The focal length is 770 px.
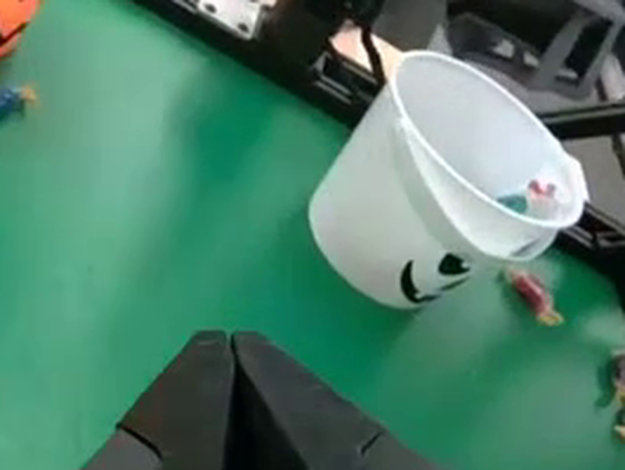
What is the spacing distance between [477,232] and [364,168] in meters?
0.077

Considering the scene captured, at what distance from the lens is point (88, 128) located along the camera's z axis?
0.468 m

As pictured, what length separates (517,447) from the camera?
1.693ft

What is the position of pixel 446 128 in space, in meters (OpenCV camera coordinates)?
(0.088, -0.072, 0.548)

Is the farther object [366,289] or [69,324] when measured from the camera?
[366,289]

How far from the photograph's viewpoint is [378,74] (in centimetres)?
66.8

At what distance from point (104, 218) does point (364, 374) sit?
0.597 feet

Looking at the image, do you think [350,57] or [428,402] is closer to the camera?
[428,402]

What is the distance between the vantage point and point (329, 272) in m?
0.516

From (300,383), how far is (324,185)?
0.443 metres

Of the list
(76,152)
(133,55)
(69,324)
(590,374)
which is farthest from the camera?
(590,374)

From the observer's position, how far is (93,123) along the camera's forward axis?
47.3cm

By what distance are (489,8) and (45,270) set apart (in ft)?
6.161

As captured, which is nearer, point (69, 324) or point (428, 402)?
point (69, 324)

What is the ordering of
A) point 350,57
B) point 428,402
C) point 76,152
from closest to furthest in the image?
point 76,152 → point 428,402 → point 350,57

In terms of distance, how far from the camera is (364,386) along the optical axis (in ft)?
1.540

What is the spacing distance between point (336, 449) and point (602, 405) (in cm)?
57.6

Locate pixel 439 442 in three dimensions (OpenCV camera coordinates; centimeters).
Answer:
(7.3, 12.4, 47.7)

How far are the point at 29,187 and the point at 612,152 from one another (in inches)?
135.50

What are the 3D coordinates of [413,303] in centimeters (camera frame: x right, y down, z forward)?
(6.4, 4.5, 52.6)

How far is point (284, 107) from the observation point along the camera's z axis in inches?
24.08

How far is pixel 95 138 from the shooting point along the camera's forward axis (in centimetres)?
46.7

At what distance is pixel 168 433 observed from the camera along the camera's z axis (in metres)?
0.072
